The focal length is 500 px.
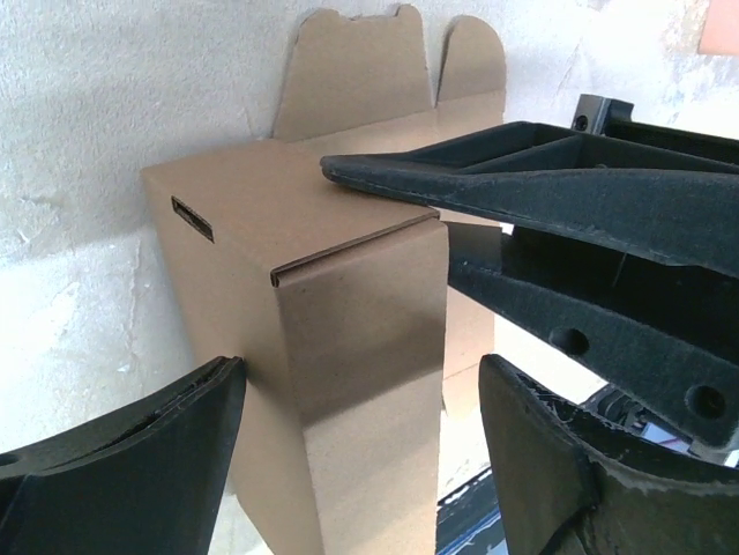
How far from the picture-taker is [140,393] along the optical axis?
0.689 feet

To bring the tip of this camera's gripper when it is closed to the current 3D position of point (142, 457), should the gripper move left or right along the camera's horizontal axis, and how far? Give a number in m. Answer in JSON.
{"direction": "left", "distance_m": 0.036}

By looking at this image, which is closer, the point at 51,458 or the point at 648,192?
the point at 51,458

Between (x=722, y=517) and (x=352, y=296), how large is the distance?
0.087 metres

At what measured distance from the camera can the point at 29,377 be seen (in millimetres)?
183

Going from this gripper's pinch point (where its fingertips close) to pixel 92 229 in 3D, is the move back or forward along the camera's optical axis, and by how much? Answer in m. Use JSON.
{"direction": "forward", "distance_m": 0.028}

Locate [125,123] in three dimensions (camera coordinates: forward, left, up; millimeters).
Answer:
(170, 82, 52)

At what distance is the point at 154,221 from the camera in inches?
7.33

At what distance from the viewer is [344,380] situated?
13.1cm

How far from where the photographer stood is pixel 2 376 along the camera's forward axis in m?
0.177

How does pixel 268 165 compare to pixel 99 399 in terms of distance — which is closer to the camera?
pixel 268 165

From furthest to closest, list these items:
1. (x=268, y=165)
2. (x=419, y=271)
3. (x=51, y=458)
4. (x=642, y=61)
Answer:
(x=642, y=61), (x=268, y=165), (x=419, y=271), (x=51, y=458)

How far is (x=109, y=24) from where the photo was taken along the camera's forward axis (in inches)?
6.17

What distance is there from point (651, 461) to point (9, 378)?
201 mm

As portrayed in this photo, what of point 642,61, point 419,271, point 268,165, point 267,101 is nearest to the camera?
point 419,271

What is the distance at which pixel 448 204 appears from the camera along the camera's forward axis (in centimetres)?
13.1

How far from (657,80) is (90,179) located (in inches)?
14.48

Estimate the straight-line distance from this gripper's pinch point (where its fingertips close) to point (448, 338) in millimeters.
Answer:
172

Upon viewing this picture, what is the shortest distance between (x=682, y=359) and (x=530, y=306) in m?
0.038

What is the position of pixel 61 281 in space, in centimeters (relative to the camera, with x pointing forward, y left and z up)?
(17.7, 10.8, -0.1)

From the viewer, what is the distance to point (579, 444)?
8.0 cm

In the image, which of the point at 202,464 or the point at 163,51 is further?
the point at 163,51

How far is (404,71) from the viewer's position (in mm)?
225

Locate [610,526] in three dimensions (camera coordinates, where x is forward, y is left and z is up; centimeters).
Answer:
(6.3, -3.1, -3.2)

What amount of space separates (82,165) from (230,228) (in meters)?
0.075

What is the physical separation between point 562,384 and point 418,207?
37.2cm

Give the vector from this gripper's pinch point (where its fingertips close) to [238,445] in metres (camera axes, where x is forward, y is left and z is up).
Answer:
(0.051, 0.050, -0.041)
